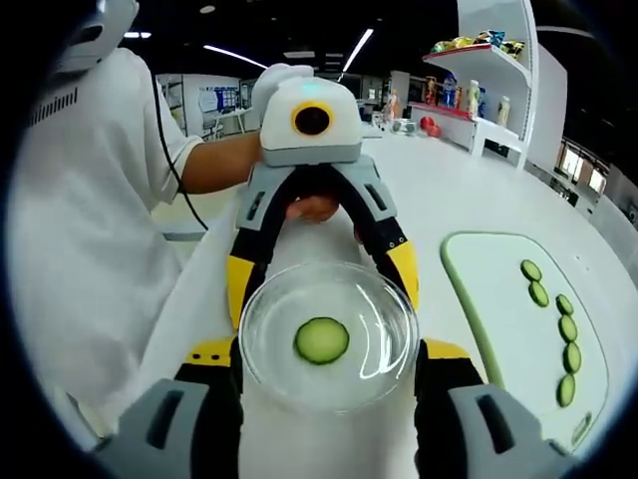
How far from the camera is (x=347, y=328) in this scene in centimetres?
12.9

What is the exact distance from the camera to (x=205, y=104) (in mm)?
4219

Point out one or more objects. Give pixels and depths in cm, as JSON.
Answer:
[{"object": "dish", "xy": [329, 335], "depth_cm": 12.1}]

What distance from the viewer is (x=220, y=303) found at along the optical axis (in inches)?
5.53

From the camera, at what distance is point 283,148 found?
0.14 metres

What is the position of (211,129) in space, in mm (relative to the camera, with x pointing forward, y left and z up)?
(4782, 3509, 3253)

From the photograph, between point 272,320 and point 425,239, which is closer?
point 272,320

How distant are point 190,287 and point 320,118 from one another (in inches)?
6.66

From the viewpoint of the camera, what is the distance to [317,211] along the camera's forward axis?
18.9 cm

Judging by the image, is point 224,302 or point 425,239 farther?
point 425,239

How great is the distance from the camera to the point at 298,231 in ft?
0.71

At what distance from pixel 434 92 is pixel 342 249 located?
134.3 centimetres

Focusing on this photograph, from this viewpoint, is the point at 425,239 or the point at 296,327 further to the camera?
the point at 425,239

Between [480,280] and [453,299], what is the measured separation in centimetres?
3.9

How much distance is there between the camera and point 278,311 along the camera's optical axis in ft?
0.44

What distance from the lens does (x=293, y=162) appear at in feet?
0.50

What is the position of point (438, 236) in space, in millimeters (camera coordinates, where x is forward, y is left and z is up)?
(215, -119, 5)

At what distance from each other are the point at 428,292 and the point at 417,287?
0.03 meters
